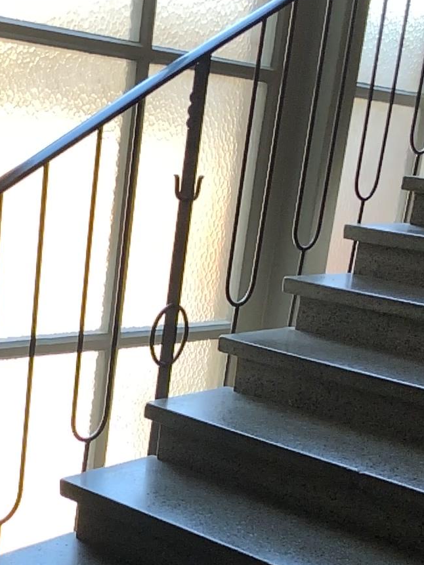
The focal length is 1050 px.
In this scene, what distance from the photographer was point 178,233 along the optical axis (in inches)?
109

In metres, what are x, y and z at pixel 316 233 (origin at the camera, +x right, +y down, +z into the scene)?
(0.37, -0.17, 3.86)

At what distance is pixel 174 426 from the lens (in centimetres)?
275

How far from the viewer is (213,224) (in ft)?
11.7

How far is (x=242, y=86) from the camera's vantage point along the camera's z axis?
3.09m

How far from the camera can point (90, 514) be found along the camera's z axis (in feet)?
8.25

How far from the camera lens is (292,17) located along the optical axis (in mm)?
3142

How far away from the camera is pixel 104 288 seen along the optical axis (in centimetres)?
266

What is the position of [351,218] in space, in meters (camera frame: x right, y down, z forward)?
(0.45, -0.20, 3.55)

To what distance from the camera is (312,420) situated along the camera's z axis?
112 inches

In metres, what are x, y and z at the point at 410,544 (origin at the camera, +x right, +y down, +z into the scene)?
(0.45, 0.60, 2.39)

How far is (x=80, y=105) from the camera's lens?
3.11m
